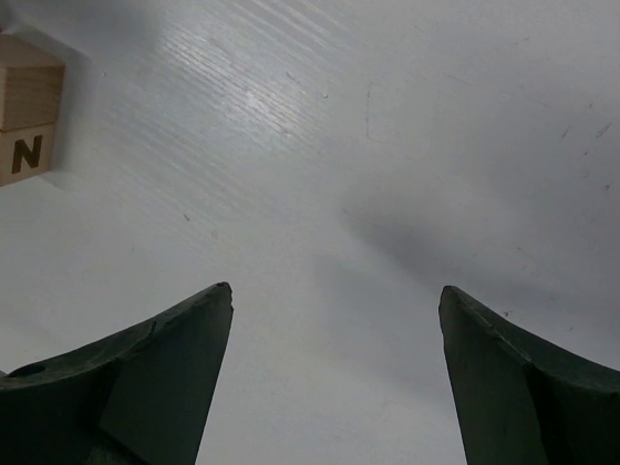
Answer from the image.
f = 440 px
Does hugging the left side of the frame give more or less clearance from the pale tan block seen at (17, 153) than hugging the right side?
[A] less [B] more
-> [A]
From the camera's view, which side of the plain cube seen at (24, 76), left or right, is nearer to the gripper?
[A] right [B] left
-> [A]
